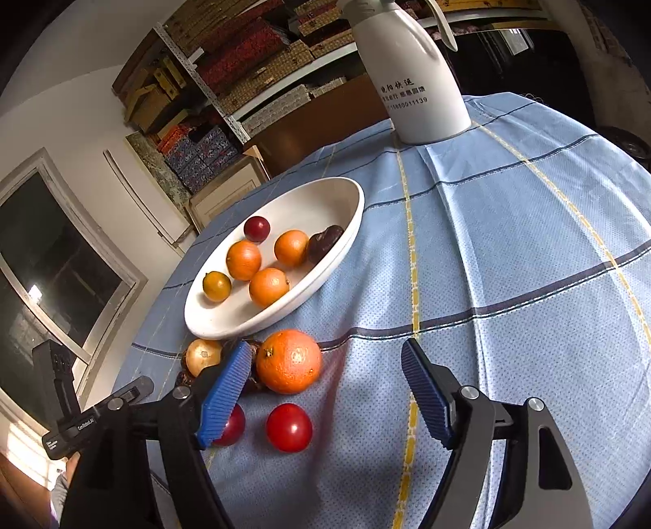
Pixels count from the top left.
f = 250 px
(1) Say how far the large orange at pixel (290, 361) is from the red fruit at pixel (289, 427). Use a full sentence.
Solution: Between the large orange at pixel (290, 361) and the red fruit at pixel (289, 427), the distance is 1.6 in.
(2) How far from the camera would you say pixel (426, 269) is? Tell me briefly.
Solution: Pixel (426, 269) appears at a camera distance of 7.1 in.
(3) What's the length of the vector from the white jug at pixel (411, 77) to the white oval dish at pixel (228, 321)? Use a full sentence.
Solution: The segment joining the white jug at pixel (411, 77) and the white oval dish at pixel (228, 321) has a length of 16.3 in.
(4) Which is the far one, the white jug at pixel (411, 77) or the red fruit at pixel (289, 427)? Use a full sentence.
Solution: For the white jug at pixel (411, 77) versus the red fruit at pixel (289, 427), the deeper object is the white jug.
